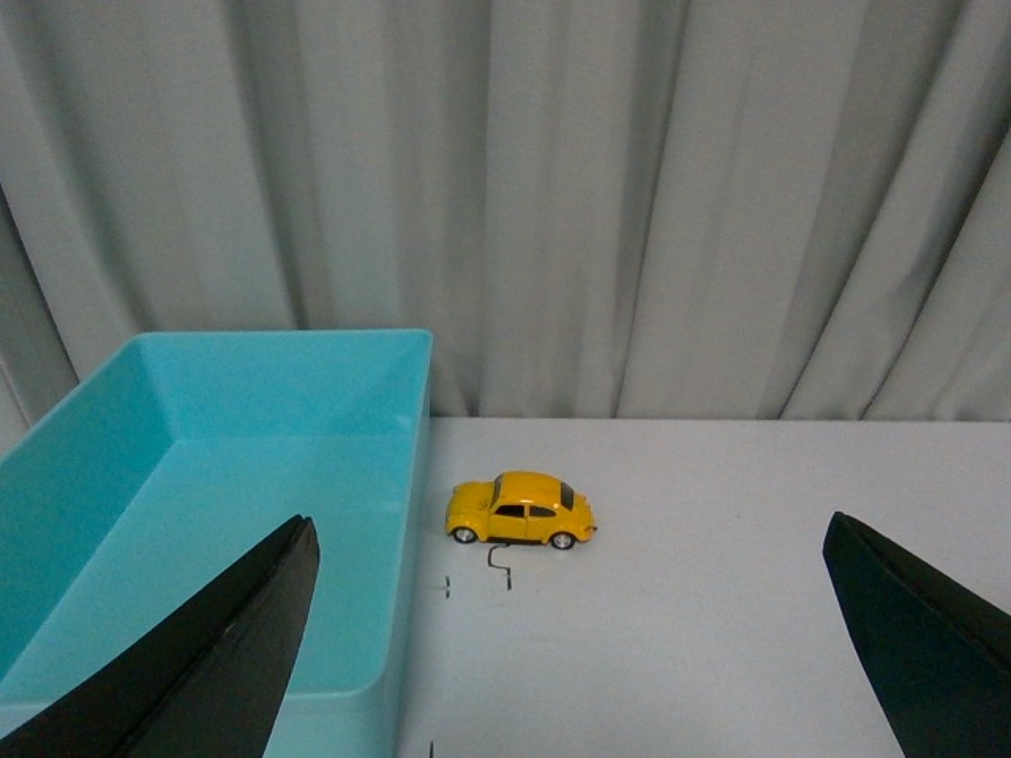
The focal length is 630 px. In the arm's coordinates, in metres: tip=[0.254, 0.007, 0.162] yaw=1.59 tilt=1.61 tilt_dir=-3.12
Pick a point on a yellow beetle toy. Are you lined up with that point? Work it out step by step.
Yellow beetle toy: at (520, 509)
Going straight down, the gripper lands: below the picture
Error right in the picture ≈ 0.006 m
Error up in the picture ≈ 0.268 m
Picture right, in the arm's axes = (cos(yaw), sin(yaw)) = (cos(1.59), sin(1.59)) = (-0.019, 1.000)
Picture up, in the arm's axes = (-sin(yaw), cos(yaw)) = (-1.000, -0.019)
Move = error right × picture right + error up × picture up = 0.006 × (-0.019, 1.000) + 0.268 × (-1.000, -0.019) = (-0.268, 0.001) m
New position = tip + move = (0.254, 0.007) + (-0.268, 0.001) = (-0.014, 0.008) m
Length of the move = √((-0.268)² + 0.001²) = 0.268 m
Lined up (within 0.02 m)? 0.268 ≥ 0.02, so no
